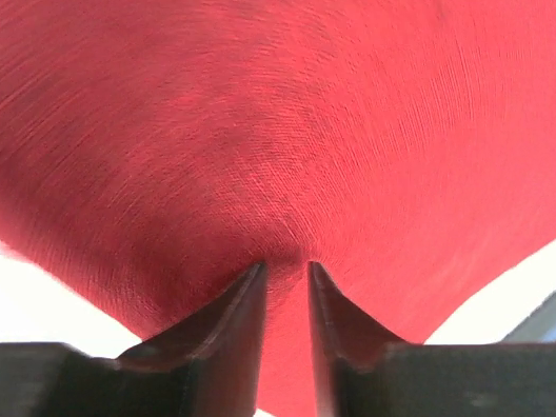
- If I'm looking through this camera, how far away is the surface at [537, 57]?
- 14.3 centimetres
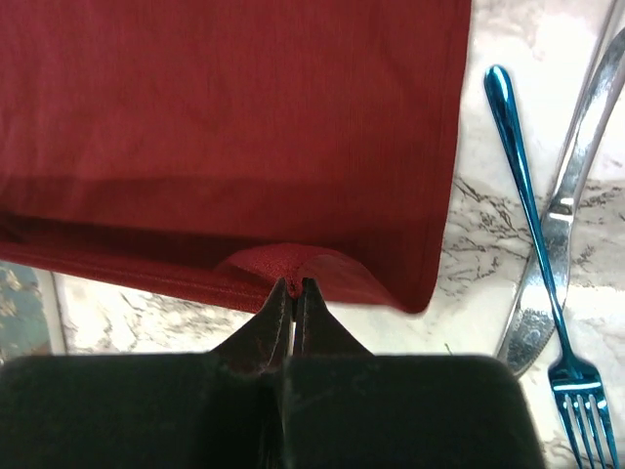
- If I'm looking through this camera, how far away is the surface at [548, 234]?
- 19.5 centimetres
